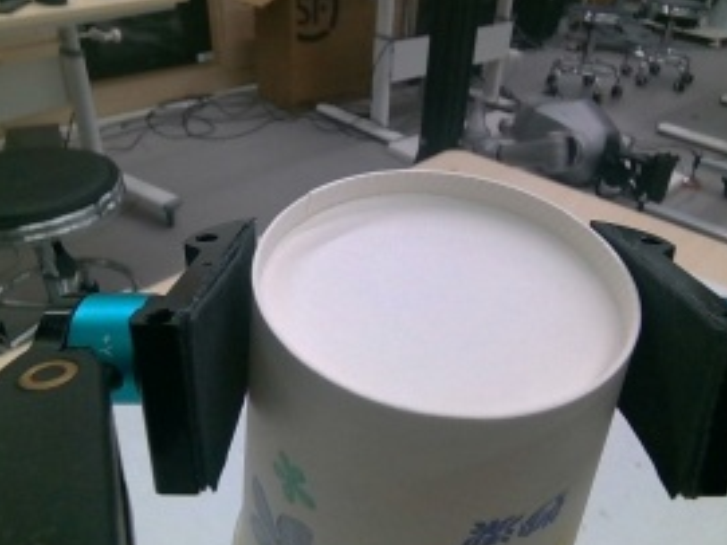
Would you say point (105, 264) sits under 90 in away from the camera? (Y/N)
Y

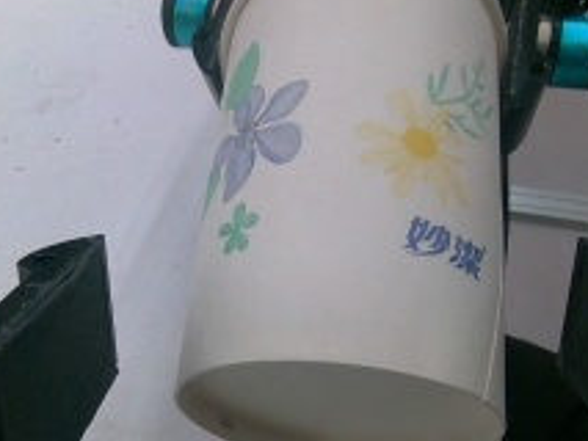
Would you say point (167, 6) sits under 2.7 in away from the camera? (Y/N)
N

